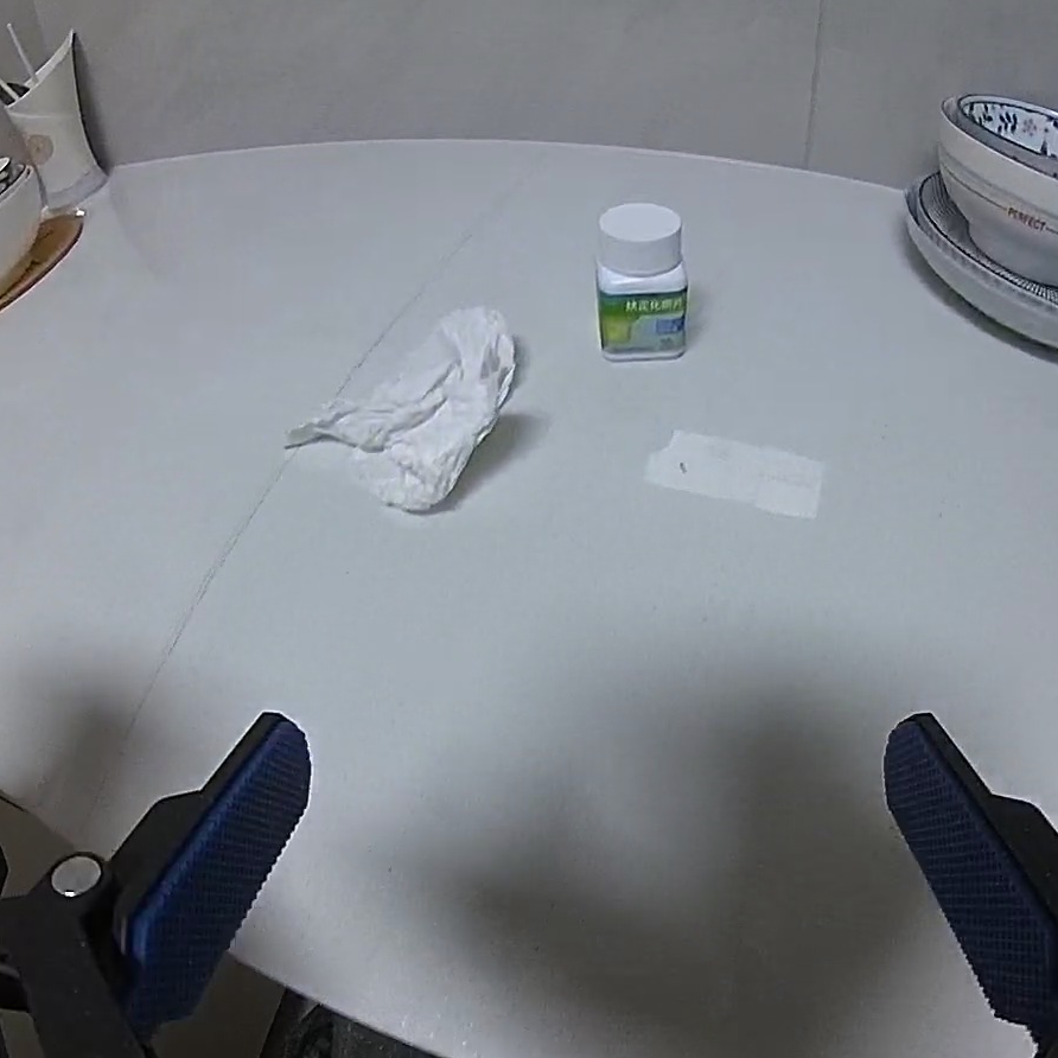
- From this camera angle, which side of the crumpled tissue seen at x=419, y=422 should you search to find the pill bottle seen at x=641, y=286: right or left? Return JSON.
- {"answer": "right"}
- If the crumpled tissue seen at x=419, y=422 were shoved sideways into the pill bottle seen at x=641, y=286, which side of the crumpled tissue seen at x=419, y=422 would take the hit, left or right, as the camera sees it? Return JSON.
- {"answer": "right"}
